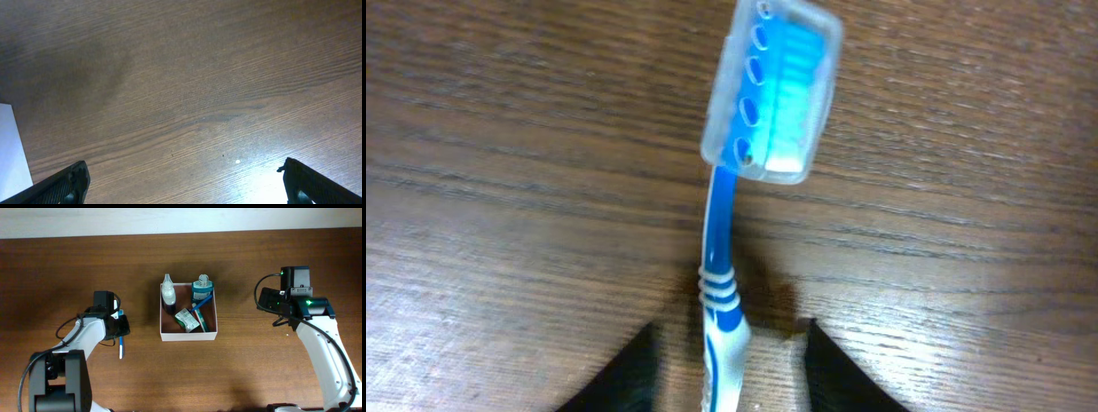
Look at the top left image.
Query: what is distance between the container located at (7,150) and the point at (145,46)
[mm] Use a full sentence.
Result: Taking depth into account, the container located at (7,150) and the point at (145,46) are 214 millimetres apart.
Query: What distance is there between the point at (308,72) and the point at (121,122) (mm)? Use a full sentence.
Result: Measured point to point, the point at (308,72) and the point at (121,122) are 286 millimetres apart.
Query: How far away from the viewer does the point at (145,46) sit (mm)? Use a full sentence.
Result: The picture puts the point at (145,46) at a depth of 273 millimetres.
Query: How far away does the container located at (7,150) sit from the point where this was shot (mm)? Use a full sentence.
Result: Measured from the camera, the container located at (7,150) is 217 millimetres away.
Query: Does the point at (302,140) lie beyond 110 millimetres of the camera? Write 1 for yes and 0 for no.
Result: 1
